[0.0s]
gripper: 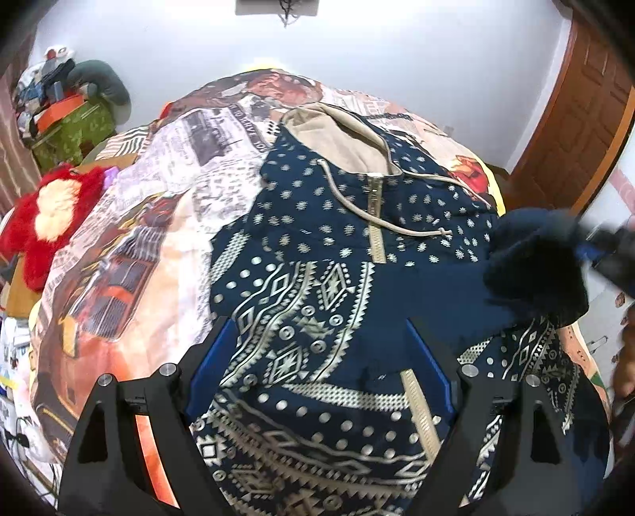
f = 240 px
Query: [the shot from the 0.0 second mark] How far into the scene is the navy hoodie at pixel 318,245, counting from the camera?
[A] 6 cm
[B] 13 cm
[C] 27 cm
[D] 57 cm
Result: [C]
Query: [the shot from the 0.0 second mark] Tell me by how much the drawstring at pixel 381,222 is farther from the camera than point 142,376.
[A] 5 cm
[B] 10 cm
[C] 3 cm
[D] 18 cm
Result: [B]
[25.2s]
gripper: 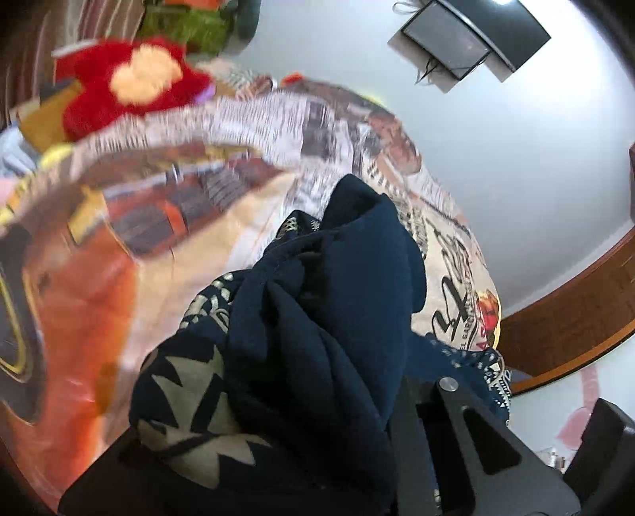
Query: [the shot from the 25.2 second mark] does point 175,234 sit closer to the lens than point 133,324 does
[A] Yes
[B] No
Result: [B]
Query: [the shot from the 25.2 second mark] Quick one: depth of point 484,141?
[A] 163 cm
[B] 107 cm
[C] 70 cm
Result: [B]
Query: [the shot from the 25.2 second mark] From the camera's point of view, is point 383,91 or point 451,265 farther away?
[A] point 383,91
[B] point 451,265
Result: [A]
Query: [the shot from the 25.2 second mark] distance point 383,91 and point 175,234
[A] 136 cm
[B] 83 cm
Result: [A]
